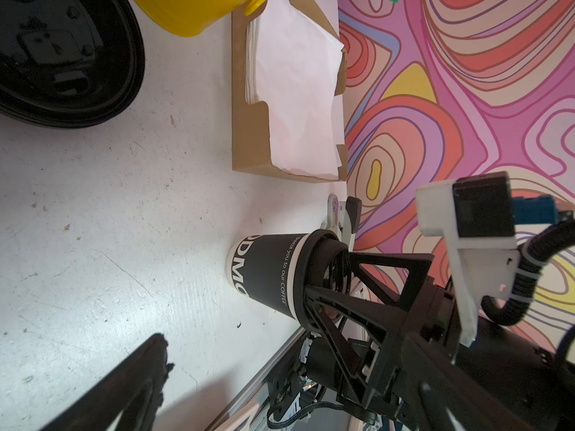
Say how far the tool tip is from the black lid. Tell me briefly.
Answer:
Something like 186 mm.
